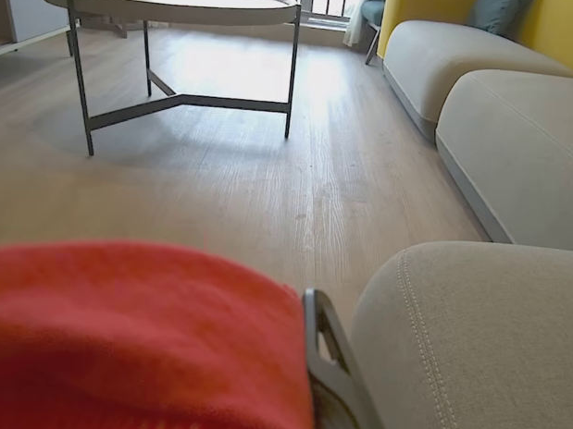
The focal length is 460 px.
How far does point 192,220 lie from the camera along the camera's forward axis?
46.58 inches

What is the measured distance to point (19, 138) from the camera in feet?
5.063

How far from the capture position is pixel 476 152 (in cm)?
125.4

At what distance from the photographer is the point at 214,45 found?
10.213 feet

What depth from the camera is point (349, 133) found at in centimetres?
185.0

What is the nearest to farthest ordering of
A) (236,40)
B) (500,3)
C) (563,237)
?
(563,237) → (500,3) → (236,40)

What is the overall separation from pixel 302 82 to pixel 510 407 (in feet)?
7.546

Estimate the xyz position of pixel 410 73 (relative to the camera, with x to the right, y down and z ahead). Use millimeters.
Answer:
(545, -619, 2050)

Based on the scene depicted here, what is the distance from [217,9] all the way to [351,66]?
1.841 metres

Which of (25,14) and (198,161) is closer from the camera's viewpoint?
(198,161)

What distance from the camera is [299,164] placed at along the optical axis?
155.4cm

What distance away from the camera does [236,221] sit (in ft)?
3.944

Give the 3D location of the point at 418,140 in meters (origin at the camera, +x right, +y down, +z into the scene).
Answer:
(0.529, -0.296, 1.859)

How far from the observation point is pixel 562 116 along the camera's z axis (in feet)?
3.379

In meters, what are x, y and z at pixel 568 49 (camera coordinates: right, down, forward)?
(1.102, -0.645, 1.796)

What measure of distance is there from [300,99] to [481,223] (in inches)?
48.12

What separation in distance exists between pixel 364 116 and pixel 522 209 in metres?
1.181

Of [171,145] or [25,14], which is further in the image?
[25,14]

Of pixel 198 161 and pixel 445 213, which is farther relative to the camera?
pixel 198 161

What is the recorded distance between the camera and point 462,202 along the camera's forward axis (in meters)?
1.411

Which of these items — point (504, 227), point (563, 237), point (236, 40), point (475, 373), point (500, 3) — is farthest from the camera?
point (236, 40)

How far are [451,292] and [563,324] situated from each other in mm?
96

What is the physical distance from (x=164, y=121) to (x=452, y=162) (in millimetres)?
1067
